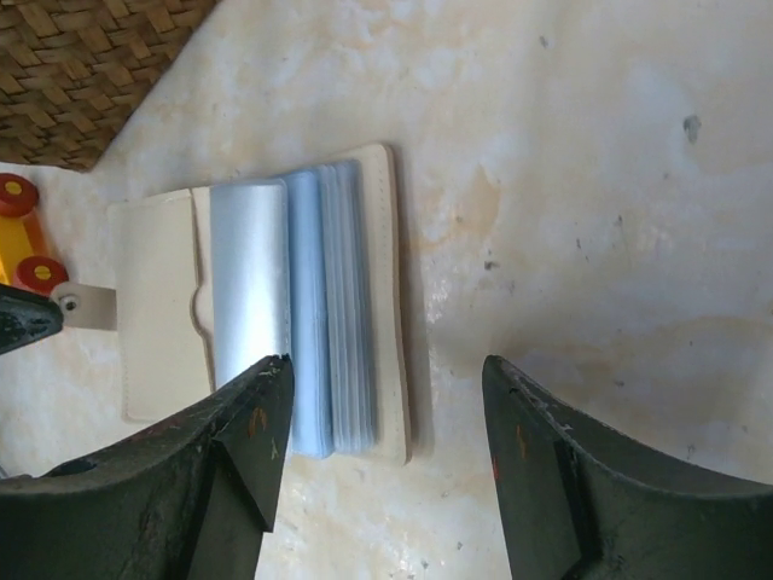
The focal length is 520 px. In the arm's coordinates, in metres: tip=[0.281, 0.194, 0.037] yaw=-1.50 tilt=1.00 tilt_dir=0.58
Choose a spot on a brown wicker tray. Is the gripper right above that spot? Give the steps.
Brown wicker tray: pixel (22, 77)
Going straight down, the gripper lands at: (429, 355)
Offset right in the image ≈ -0.160 m
Offset up in the image ≈ 0.106 m
Image right, in the arm's axes = (cos(yaw), sin(yaw)) = (cos(-1.50), sin(-1.50)) = (0.071, -0.997)
Image up, in the arm's axes = (-sin(yaw), cos(yaw)) = (0.997, 0.071)
Move = offset right * image right + offset up * image up = -0.160 * (0.071, -0.997) + 0.106 * (0.997, 0.071) = (0.094, 0.167) m
New position = tip + move = (0.281, 0.194) + (0.094, 0.167) = (0.375, 0.361) m
Length of the move = sqrt(0.094^2 + 0.167^2) = 0.192 m
Lined up (within 0.02 m)? 0.192 >= 0.02, so no
